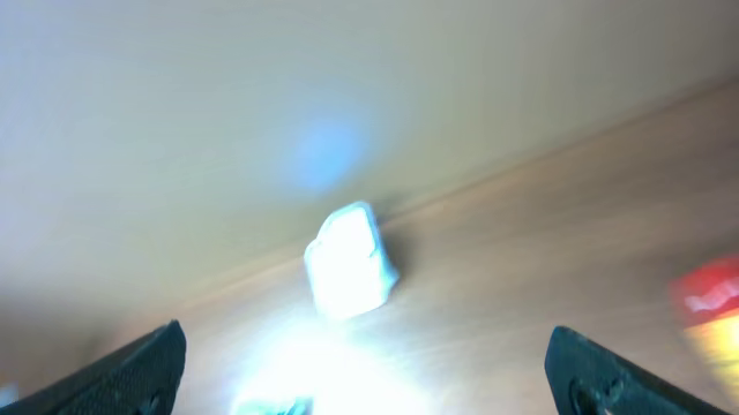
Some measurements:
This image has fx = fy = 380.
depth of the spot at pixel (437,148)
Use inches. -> 21.8 inches
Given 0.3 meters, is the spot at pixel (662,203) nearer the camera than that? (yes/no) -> no
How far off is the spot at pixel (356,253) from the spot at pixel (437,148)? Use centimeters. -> 20.0 centimeters
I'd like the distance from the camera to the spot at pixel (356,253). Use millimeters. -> 578 millimeters
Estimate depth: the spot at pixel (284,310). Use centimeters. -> 69.0 centimeters
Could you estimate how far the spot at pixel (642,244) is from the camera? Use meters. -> 0.460 meters
